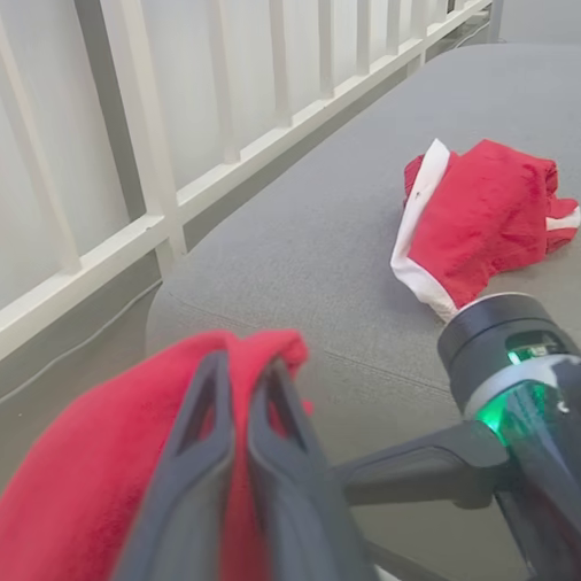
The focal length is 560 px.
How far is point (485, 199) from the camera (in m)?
0.524
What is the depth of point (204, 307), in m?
0.629
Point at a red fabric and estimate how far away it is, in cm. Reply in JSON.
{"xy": [482, 235], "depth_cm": 51.4}
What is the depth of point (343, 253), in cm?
61.7
